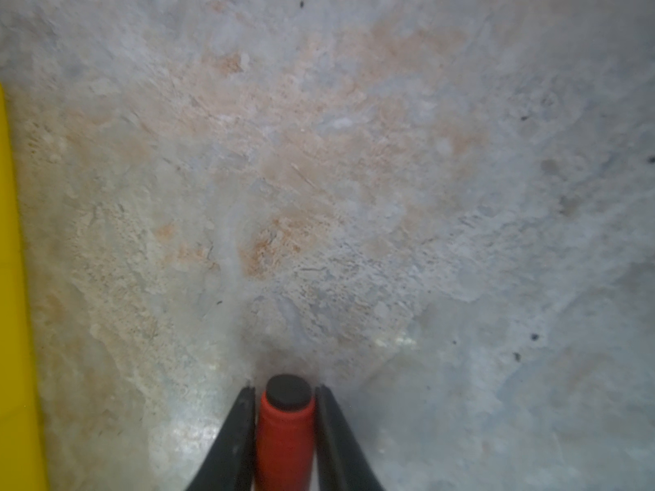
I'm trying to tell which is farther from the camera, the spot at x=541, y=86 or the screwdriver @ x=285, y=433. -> the spot at x=541, y=86
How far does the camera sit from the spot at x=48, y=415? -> 8.8 centimetres
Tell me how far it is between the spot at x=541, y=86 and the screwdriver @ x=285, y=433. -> 12.9 centimetres
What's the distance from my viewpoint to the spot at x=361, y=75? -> 9.4 centimetres
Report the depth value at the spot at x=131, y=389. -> 9.1 centimetres
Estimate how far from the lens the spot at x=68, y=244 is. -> 8.7 centimetres
